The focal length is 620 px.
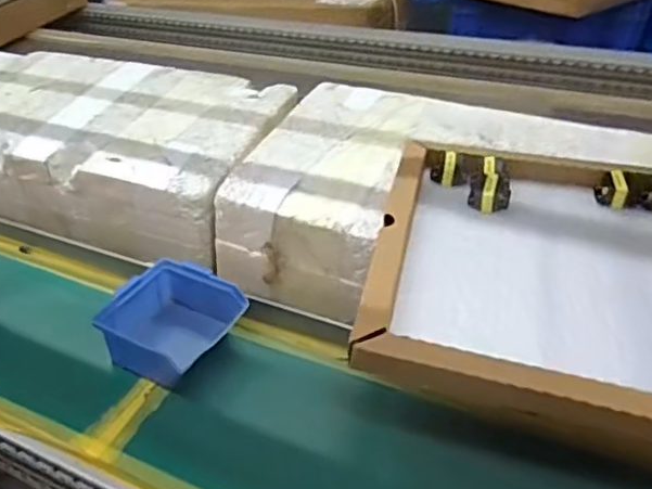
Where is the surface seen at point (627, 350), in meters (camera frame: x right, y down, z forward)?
(0.192, 0.070, 0.463)

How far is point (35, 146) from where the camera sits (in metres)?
0.695

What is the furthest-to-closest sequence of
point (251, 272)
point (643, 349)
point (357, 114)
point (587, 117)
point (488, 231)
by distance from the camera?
point (587, 117) → point (357, 114) → point (251, 272) → point (488, 231) → point (643, 349)

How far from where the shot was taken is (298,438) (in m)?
0.485

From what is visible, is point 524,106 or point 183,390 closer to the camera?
point 183,390

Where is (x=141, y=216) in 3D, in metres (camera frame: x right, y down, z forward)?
(-0.202, -0.031, 0.655)

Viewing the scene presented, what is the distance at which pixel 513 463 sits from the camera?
0.473 m

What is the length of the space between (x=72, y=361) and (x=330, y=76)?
85.7 cm

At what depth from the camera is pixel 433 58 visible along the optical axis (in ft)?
3.973

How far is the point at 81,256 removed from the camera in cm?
62.4

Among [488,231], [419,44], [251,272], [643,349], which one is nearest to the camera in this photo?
[643,349]

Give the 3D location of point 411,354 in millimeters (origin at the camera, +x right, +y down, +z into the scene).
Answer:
(52, 71, 426)

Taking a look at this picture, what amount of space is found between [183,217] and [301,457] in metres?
0.285

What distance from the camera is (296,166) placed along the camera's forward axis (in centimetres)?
66.1

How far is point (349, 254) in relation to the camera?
0.594m

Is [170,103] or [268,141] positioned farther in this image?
[170,103]

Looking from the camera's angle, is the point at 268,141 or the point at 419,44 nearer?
the point at 268,141

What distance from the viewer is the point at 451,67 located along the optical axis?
3.965ft

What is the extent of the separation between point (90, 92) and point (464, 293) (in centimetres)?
58.7

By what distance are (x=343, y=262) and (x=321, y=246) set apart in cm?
2.5

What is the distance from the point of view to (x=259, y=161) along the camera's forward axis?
674 mm

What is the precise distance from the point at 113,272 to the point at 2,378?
170 mm

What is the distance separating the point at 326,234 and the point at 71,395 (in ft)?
0.883
